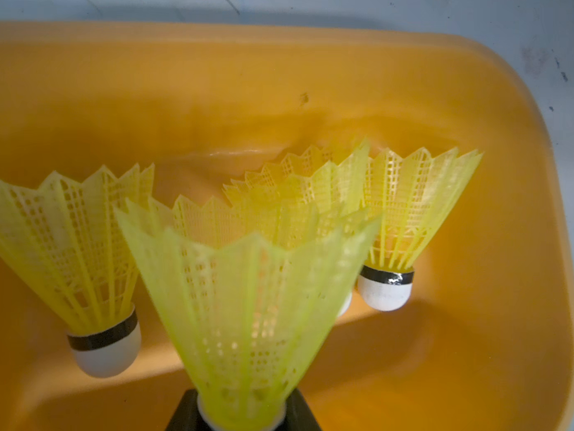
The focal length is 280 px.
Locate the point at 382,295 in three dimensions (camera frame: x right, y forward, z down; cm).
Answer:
(4.7, 15.1, 3.9)

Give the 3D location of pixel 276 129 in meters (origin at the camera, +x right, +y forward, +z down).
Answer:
(-0.006, 0.132, -0.037)

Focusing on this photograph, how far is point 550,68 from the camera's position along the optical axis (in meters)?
0.27

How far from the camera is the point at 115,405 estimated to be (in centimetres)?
11.3

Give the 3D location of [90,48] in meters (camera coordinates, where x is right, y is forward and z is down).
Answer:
(-0.056, 0.073, -0.045)

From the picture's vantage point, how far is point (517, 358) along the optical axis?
0.460 ft

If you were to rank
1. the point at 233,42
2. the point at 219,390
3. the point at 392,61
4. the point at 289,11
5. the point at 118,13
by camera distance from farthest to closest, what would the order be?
the point at 289,11 → the point at 118,13 → the point at 392,61 → the point at 233,42 → the point at 219,390

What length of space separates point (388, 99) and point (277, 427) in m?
0.12

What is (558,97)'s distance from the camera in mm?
271

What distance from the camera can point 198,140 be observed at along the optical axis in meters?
0.12

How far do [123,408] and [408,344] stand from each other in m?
0.16

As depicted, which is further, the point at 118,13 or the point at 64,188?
the point at 118,13

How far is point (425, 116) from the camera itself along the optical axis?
134 mm

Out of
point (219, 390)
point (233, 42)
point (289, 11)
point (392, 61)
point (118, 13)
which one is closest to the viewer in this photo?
point (219, 390)

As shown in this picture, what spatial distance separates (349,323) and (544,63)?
0.849 feet

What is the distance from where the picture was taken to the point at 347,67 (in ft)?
0.36

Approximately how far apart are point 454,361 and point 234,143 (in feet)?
0.51

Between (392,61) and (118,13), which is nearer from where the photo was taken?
(392,61)

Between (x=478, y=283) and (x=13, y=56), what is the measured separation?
201 millimetres

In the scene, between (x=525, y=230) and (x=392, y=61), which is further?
(x=525, y=230)

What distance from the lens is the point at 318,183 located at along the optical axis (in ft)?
0.38

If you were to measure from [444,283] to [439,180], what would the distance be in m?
0.06

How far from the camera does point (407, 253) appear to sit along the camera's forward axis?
142mm
